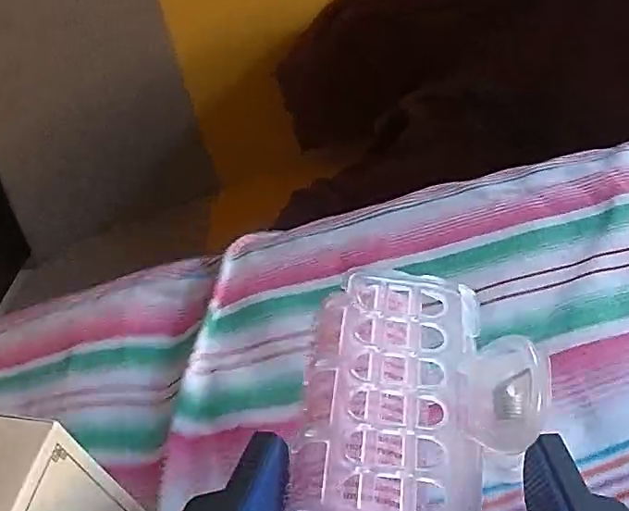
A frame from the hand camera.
<question>What is the Euclidean distance between the spot at pixel (6, 430) and the spot at pixel (17, 192)?
(A) 1734 mm
(B) 820 mm</question>
<answer>B</answer>
<question>Camera-to-spot at pixel (499, 181) range?
(A) 250 mm
(B) 141 mm</question>
<answer>A</answer>
<question>Which of the spot at pixel (422, 167) or the spot at pixel (17, 192) is the shorter distance from the camera?
(A) the spot at pixel (17, 192)
(B) the spot at pixel (422, 167)</question>
<answer>B</answer>
<question>distance from camera to the spot at pixel (598, 15)?
(A) 377 mm
(B) 764 mm
(C) 1546 mm
(D) 186 mm</question>
<answer>A</answer>
<question>How much further away from here is the spot at pixel (489, 9) than the spot at pixel (6, 430)?
(A) 203 mm
(B) 306 mm
(C) 134 mm
(D) 89 mm</question>
<answer>B</answer>
<question>camera to the spot at pixel (392, 488) distance pls
(A) 35 mm
(B) 107 mm
(C) 62 mm</question>
<answer>B</answer>
<question>Say how far the spot at pixel (598, 15) is from the spot at pixel (489, 9).
(A) 102 mm
(B) 47 mm</question>
<answer>A</answer>
<question>how far between the spot at pixel (499, 181) and the spot at pixel (392, 488)
(A) 118 mm
(B) 178 mm
(C) 78 mm
(D) 269 mm</question>
<answer>B</answer>
